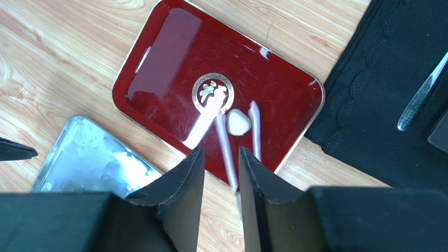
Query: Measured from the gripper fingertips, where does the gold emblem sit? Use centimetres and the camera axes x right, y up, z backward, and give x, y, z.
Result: (-0.8, 7.1, -14.4)
